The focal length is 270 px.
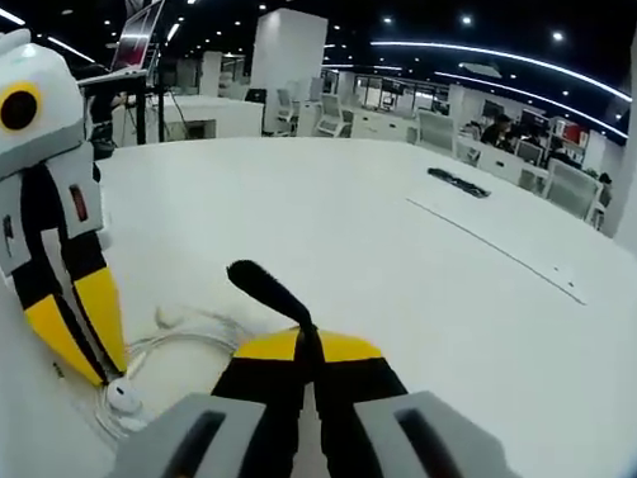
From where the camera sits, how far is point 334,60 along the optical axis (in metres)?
5.407

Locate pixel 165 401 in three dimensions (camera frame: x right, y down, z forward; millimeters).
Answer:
(-76, 85, 102)

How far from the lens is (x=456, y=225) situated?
0.350 metres

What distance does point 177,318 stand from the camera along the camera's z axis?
0.150 m

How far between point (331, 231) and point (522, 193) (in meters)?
0.725

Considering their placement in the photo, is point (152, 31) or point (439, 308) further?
point (152, 31)

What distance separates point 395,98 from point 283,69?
2.569 m

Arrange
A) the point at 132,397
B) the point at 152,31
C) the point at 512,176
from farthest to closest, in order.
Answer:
1. the point at 512,176
2. the point at 152,31
3. the point at 132,397

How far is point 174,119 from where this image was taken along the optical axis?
1.743 m

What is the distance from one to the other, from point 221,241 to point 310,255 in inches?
3.24

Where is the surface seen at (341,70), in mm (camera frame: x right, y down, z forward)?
(600, -4022, 5497)

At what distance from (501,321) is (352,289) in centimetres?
14.0

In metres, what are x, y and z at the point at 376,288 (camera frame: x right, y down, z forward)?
(0.047, 0.040, 0.212)

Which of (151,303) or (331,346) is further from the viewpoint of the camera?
(151,303)

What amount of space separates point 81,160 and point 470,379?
0.278m

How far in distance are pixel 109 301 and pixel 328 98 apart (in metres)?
3.915

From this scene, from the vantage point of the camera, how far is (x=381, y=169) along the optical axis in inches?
21.78

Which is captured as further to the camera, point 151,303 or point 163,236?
point 163,236

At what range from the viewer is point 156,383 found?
0.109 metres

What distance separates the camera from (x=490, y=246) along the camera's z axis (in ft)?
1.008

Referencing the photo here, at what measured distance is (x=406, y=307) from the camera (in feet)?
0.648

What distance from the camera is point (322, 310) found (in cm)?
18.3

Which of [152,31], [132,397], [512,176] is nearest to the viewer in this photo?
[132,397]
